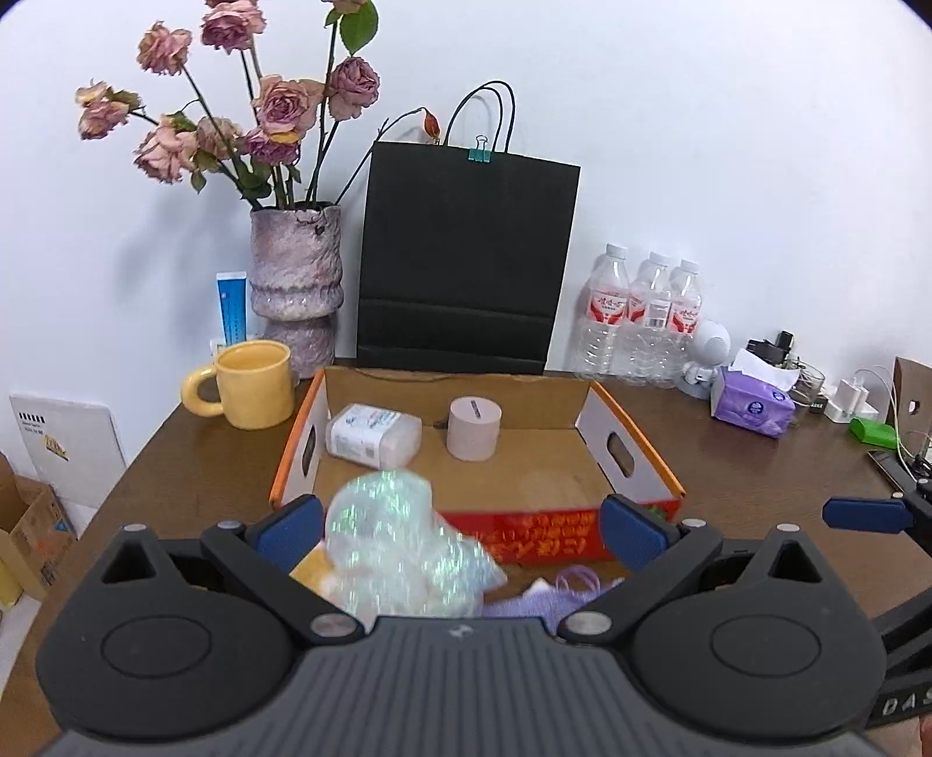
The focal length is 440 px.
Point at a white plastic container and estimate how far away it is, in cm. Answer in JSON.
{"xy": [373, 437], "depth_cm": 41.1}
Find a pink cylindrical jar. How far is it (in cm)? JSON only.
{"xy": [474, 428], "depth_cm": 44.4}
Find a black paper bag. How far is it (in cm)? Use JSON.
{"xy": [466, 262], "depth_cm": 51.4}
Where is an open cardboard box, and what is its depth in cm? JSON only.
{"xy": [634, 460], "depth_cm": 40.9}
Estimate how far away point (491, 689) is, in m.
0.046
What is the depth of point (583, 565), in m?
0.345
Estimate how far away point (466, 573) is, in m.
0.251
